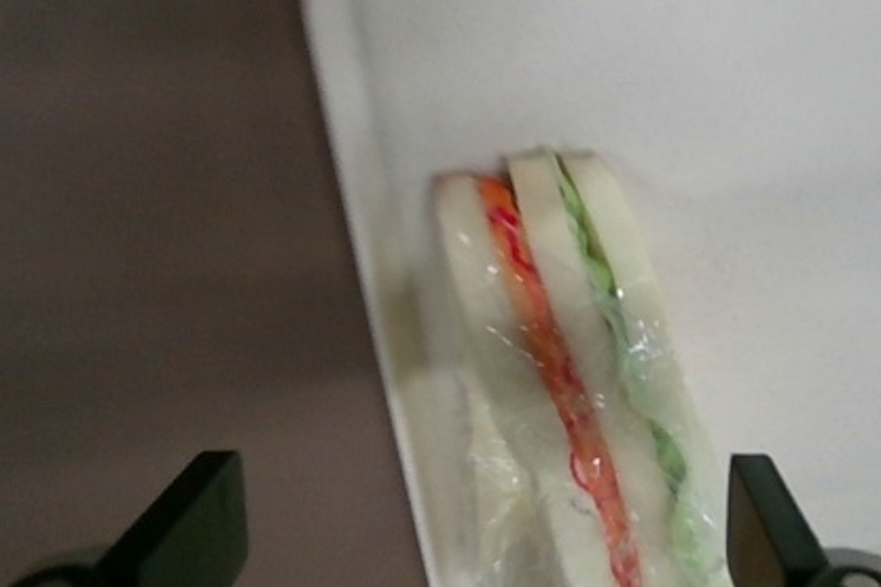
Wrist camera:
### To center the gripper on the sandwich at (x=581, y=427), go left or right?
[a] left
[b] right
[b] right

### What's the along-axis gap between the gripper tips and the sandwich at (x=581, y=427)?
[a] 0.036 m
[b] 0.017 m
[a] 0.036 m

